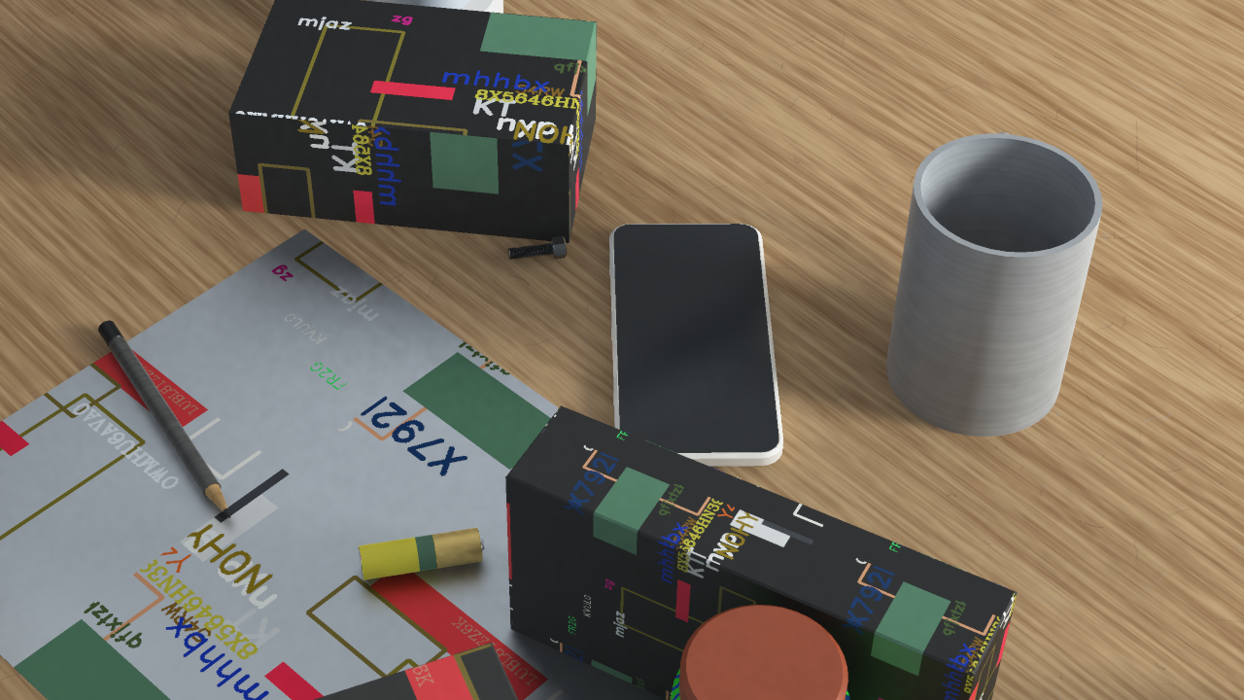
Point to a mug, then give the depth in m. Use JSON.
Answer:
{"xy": [985, 302], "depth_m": 0.880}

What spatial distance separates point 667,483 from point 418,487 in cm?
16.1

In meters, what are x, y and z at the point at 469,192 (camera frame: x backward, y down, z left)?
(-1.006, -0.075, 0.072)

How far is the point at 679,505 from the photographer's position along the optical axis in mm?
781

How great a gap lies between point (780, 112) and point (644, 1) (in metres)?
0.118

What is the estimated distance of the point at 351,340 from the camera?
972 mm

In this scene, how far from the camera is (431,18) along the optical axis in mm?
1042

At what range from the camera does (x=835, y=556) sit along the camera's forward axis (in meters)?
0.765

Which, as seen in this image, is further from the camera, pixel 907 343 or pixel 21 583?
pixel 907 343

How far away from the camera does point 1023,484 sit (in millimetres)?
917

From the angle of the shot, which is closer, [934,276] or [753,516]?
[753,516]

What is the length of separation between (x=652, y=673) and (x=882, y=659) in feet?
0.371

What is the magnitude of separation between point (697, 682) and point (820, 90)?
46.5 cm

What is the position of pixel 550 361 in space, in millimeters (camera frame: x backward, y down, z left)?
(-965, 5, 33)

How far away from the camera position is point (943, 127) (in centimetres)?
108.9

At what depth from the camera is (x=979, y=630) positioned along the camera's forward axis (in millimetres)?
743

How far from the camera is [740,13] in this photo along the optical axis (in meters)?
1.155

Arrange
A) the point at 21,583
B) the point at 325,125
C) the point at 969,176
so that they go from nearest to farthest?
1. the point at 21,583
2. the point at 969,176
3. the point at 325,125
